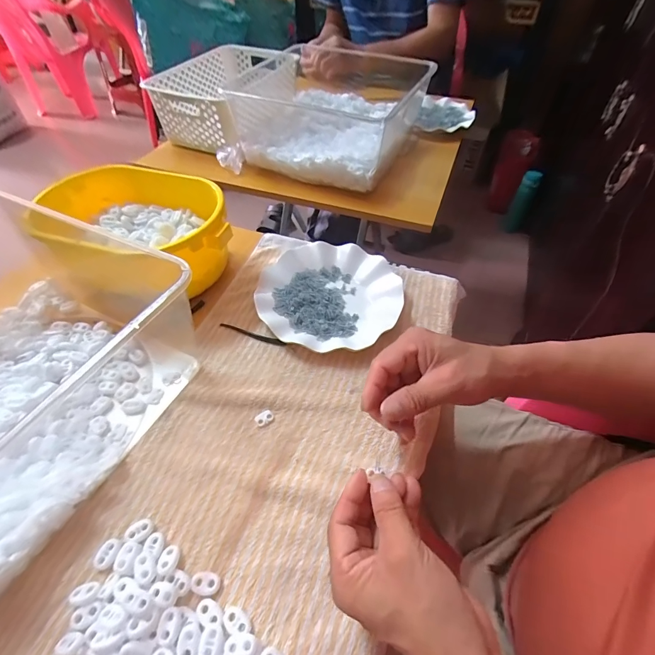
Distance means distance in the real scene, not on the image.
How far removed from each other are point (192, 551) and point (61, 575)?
10.1 cm

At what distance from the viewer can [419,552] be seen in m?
0.232

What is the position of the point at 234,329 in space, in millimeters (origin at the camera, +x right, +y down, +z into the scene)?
(-115, 2, 454)

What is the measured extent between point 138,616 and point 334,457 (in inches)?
7.39

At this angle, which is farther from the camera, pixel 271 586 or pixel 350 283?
pixel 350 283

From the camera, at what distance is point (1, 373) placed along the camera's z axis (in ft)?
1.298

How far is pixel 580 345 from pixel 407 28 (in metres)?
1.223

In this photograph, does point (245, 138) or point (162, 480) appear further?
point (245, 138)

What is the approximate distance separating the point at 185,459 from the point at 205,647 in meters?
0.147

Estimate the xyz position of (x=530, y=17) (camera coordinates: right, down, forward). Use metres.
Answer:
(0.753, -1.147, 1.362)

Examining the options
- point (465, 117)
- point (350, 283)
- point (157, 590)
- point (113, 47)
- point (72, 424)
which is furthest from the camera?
point (113, 47)

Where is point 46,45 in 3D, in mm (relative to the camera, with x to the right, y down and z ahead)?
(-1410, -1416, 1846)

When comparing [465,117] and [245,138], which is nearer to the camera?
[245,138]

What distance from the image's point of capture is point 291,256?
0.509 m

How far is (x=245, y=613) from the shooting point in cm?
27.7

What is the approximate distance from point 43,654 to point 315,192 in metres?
0.647

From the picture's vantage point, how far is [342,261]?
51.7cm

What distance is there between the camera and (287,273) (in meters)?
0.500

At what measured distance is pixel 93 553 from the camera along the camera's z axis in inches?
11.91

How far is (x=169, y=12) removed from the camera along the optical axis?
1.142m

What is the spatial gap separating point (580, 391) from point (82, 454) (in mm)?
469

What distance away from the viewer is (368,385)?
31.4cm

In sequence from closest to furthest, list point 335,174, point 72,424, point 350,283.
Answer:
1. point 72,424
2. point 350,283
3. point 335,174
